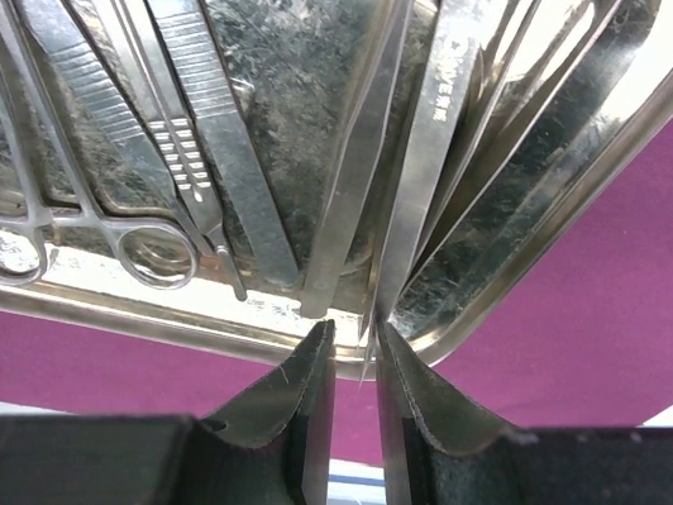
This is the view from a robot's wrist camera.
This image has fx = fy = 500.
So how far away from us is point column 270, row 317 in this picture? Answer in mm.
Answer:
174 mm.
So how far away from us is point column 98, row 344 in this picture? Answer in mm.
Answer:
190 mm.
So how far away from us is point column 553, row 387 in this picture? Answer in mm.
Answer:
212 mm.
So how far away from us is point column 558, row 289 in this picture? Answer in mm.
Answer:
167 mm.
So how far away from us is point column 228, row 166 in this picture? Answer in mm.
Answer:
130 mm.
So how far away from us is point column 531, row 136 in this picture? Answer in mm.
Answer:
124 mm.
